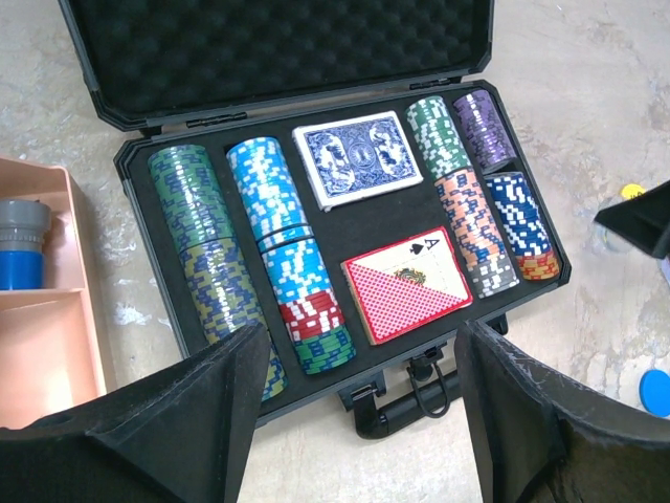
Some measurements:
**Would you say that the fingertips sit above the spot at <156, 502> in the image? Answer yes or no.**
Yes

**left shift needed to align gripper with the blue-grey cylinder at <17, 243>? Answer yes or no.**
Yes

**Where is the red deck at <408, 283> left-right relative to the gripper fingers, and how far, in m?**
Right by 0.024 metres

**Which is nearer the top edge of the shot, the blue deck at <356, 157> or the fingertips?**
The blue deck at <356, 157>

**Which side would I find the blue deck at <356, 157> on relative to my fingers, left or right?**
Left

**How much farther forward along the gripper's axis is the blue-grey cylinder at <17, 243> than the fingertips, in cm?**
11.4 centimetres

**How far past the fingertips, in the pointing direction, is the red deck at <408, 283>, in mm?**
134 millimetres

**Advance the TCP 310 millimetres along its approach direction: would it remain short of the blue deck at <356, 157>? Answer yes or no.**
No

